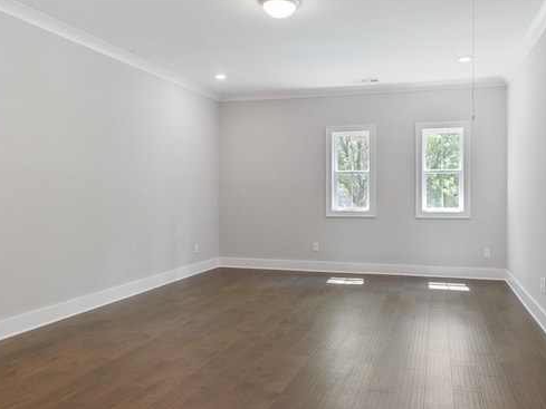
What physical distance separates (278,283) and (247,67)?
8.84 ft

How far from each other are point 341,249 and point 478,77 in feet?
9.77

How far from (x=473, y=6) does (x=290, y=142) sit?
3.77 meters

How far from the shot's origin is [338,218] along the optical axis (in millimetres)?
7034

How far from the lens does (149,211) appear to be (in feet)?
18.9

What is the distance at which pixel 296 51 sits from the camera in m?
5.12

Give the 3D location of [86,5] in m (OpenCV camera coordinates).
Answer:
(-1.50, -1.61, 3.91)

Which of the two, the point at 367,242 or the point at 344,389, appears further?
the point at 367,242

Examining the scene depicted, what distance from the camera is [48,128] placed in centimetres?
429

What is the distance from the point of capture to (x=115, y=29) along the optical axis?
448cm

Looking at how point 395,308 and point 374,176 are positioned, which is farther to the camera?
point 374,176

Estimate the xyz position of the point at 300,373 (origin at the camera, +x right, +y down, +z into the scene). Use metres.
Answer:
(0.18, 1.06, 3.04)

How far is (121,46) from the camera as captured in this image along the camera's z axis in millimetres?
4987

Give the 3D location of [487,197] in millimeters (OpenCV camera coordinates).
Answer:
(2851, -89, 6330)

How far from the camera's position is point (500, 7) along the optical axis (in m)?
3.79

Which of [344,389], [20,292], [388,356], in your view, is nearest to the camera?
[344,389]

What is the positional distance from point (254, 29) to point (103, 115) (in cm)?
178

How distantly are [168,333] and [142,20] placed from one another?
2.69 meters

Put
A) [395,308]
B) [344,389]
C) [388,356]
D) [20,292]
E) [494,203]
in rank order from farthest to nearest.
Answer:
[494,203]
[395,308]
[20,292]
[388,356]
[344,389]

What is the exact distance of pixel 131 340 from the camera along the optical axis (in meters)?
3.82

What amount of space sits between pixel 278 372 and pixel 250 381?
0.22 metres

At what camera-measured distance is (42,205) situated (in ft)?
13.9
